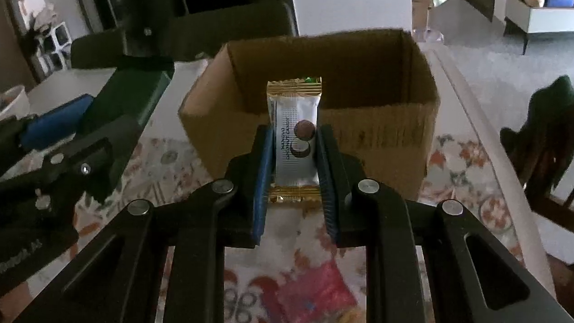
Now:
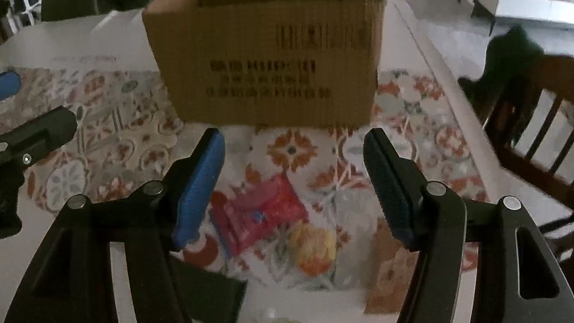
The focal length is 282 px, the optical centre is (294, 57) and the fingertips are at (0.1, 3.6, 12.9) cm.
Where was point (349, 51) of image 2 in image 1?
[400, 149]
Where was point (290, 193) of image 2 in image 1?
[340, 281]
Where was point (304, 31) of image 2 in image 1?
[355, 135]
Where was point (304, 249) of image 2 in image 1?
out of view
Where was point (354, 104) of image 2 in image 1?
[404, 192]
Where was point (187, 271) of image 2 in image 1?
out of view
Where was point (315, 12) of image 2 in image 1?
[366, 118]
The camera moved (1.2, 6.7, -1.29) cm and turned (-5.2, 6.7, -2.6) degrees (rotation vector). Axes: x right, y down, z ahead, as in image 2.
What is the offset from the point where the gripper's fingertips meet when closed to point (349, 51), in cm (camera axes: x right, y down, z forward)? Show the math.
In image 1: (400, 149)
Lens distortion: too large to triangulate
Depth ≈ 24.6 cm
Right of the camera = (x − centre x) × depth / focal length = (349 − 294) × 24.6 / 282 = 4.8 cm
Down from the camera = (y − centre y) × depth / focal length = (51 − 57) × 24.6 / 282 = -0.5 cm
Offset = (right, down, depth) − fingertips = (4.8, -0.5, 24.6) − (0.1, 3.6, 12.9) = (4.7, -4.1, 11.7) cm
Between the fingers? no
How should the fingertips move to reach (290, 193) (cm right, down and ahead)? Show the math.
In image 1: (340, 281)
Lens distortion: too large to triangulate
Depth ≈ 22.0 cm
Right of the camera ≈ -0.3 cm
Down from the camera ≈ 11.6 cm
Offset = (right, down, depth) − fingertips = (-0.3, 11.6, 22.0) − (0.1, 3.6, 12.9) = (-0.4, 8.0, 9.1) cm
Between the fingers? no
